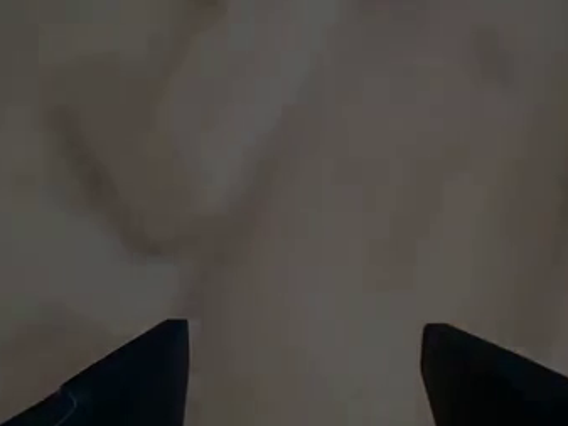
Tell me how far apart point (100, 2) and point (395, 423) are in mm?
209

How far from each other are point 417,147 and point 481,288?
66mm

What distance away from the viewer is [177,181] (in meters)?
0.22

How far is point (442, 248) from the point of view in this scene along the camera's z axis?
0.23m

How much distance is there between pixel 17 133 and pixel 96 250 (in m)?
0.06

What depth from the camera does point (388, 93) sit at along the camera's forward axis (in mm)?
247

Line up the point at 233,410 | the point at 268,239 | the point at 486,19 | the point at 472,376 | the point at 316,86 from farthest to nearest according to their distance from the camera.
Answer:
1. the point at 486,19
2. the point at 316,86
3. the point at 268,239
4. the point at 233,410
5. the point at 472,376

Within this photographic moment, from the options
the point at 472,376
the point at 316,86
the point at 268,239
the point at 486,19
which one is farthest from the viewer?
the point at 486,19

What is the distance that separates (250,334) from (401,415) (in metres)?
0.07

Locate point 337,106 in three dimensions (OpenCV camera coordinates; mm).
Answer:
(23, -45, 240)

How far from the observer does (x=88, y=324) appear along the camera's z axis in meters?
0.20

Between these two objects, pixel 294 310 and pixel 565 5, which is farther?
pixel 565 5

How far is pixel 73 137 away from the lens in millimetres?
213

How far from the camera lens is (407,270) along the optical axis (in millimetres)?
226

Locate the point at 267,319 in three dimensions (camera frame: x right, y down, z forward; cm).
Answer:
(-0.7, 4.1, 20.9)

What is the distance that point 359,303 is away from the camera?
8.60 inches

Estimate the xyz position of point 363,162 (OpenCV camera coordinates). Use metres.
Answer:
(0.033, -0.021, 0.235)

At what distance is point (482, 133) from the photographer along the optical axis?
251mm

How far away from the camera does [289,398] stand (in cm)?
20.3

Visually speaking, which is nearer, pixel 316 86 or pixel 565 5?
pixel 316 86

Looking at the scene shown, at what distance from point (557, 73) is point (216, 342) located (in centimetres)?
20.3

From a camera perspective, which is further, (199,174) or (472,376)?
(199,174)

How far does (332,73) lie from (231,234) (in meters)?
0.09
